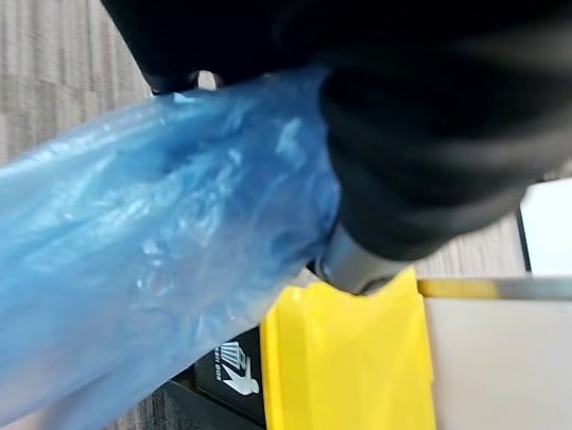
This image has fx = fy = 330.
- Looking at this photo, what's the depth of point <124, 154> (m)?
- 0.088 metres.
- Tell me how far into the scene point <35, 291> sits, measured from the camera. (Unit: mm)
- 64 millimetres.
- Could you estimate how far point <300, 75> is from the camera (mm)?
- 91 millimetres.
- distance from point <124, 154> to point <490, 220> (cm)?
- 8.9 centimetres.
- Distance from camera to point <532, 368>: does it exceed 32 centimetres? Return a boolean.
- True
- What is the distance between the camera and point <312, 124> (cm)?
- 9.4 centimetres.
